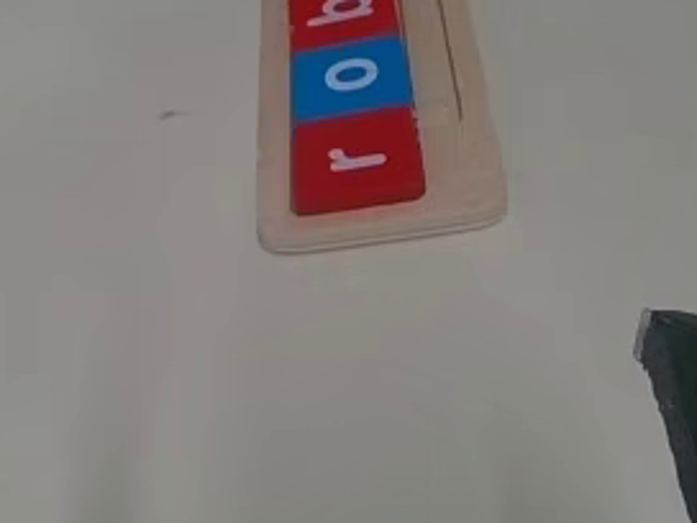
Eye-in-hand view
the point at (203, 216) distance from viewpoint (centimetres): 29
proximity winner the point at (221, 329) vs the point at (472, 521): point at (472, 521)
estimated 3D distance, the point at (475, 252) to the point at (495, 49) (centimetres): 8
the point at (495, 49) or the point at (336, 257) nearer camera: point at (336, 257)
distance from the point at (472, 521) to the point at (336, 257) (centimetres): 8
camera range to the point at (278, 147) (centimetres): 30
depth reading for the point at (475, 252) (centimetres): 26
